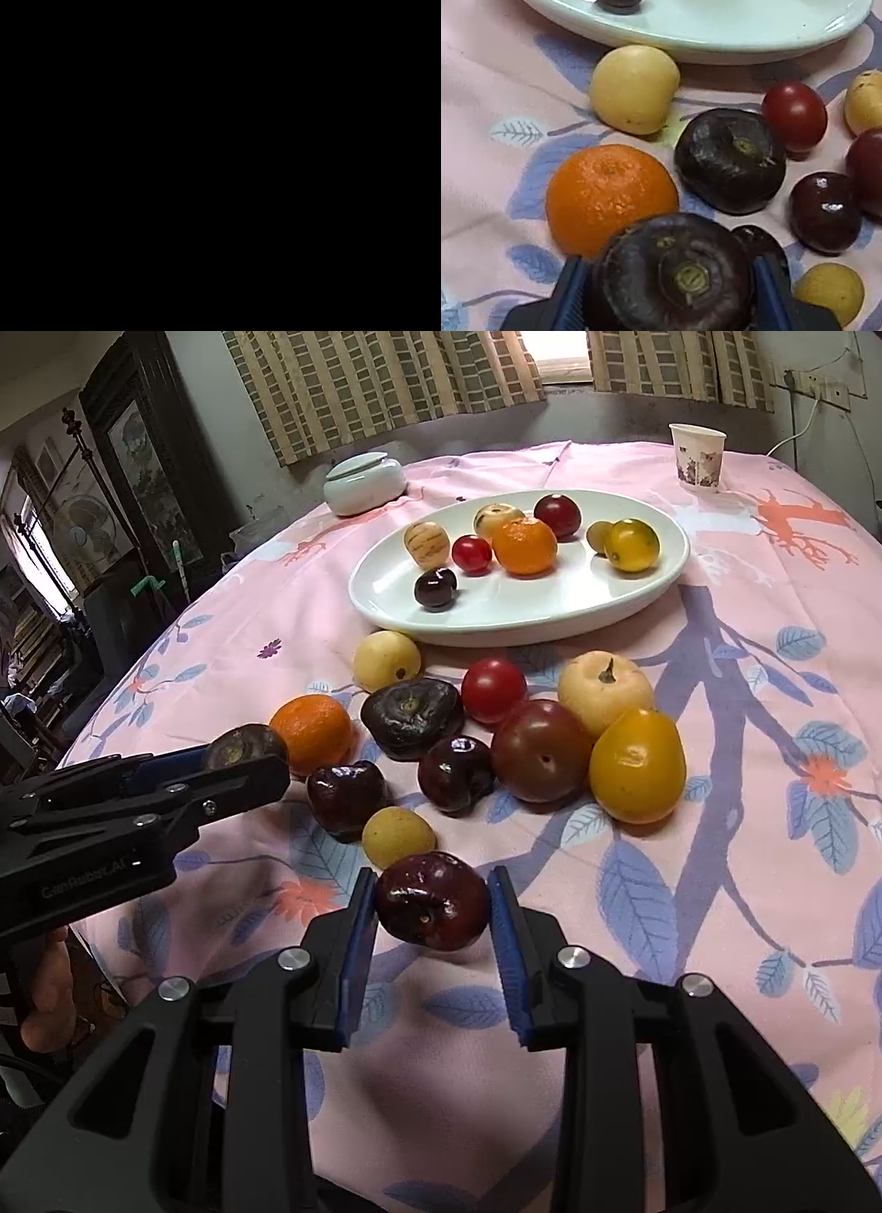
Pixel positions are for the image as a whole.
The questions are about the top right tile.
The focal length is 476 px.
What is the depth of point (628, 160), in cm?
15.7
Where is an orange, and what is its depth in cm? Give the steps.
Position in the image: (608, 195)
Edge pixels: (548, 227), (659, 162)
Size in pixels = √((659 − 548)² + (227 − 162)²) = 129 px
Physical size ≈ 4.4 cm
Depth = focal length × physical size / size in pixels = 476 × 4.4 / 129 = 16.2 cm
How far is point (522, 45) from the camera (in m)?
0.23
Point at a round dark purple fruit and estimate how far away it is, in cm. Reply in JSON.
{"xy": [672, 307], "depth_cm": 10.4}
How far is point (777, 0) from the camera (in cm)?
29.2
